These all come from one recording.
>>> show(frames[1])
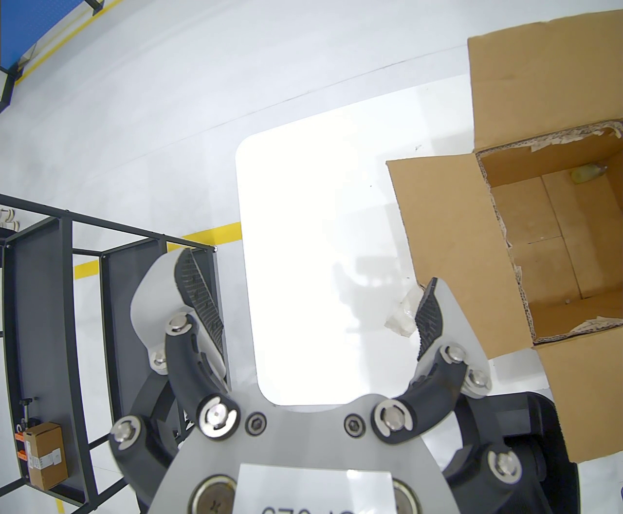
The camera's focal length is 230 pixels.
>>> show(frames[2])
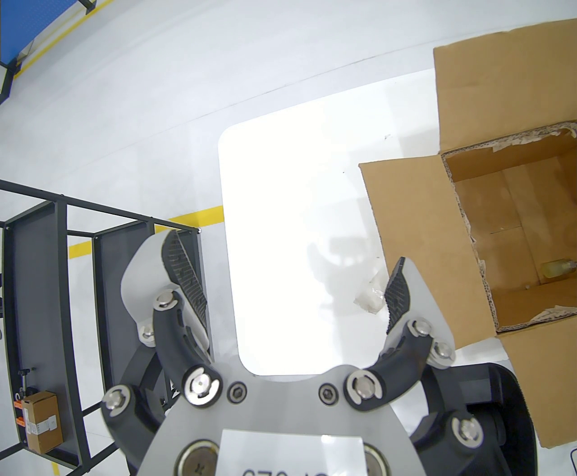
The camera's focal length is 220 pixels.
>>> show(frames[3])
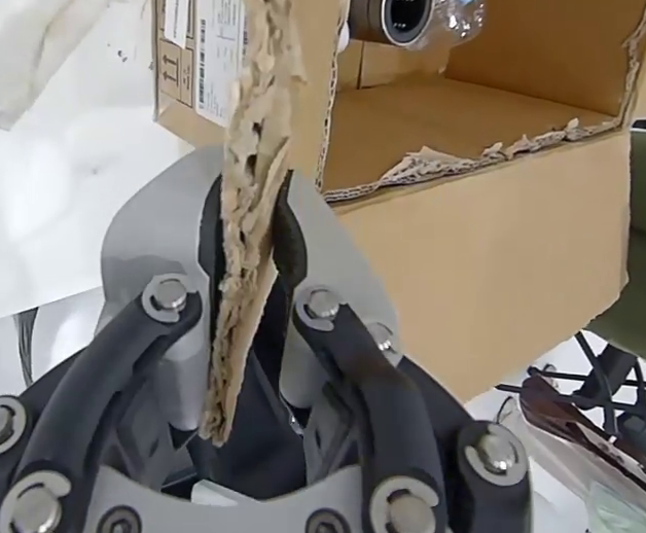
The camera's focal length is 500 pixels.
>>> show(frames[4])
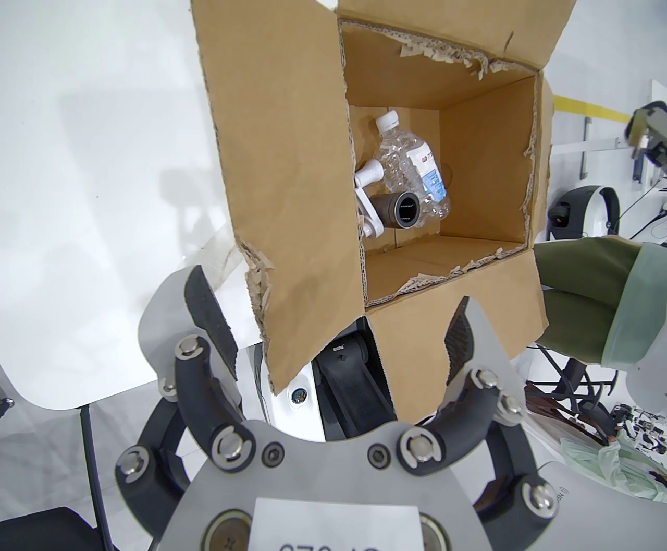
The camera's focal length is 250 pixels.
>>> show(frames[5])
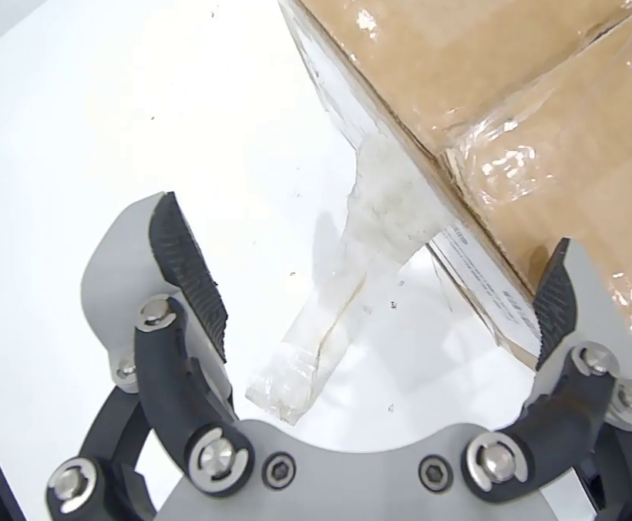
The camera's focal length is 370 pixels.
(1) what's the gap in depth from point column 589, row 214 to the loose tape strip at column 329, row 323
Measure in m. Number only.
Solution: 0.181
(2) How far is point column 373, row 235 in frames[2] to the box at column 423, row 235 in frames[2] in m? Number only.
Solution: 0.189
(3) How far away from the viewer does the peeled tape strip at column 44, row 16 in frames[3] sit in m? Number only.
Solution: 0.229
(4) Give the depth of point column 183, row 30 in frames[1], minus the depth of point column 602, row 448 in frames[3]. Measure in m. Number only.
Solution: -0.940
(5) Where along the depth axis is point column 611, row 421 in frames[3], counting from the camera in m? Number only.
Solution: 2.416
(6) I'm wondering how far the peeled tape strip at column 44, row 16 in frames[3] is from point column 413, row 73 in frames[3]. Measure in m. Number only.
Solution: 0.293
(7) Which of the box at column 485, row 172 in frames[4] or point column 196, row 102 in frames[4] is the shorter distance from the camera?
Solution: point column 196, row 102 in frames[4]
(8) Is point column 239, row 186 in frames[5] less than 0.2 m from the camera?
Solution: no
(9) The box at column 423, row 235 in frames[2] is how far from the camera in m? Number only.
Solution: 0.243
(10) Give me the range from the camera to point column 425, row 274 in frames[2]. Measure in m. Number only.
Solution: 0.235
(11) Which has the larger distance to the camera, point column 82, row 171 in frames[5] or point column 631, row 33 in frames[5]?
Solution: point column 82, row 171 in frames[5]
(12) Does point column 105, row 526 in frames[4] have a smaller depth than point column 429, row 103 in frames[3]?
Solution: no
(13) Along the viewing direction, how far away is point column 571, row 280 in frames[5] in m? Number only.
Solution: 0.093
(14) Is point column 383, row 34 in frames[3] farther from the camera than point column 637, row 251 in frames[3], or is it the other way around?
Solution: point column 637, row 251 in frames[3]
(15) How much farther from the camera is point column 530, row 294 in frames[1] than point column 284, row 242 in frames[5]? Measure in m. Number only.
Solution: 0.059
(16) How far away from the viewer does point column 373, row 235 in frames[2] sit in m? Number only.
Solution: 0.430
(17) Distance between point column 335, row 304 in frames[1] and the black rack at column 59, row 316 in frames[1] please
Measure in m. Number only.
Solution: 0.740
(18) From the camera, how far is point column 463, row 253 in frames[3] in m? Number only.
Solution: 0.285
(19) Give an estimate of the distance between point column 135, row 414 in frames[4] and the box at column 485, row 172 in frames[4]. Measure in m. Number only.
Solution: 1.284
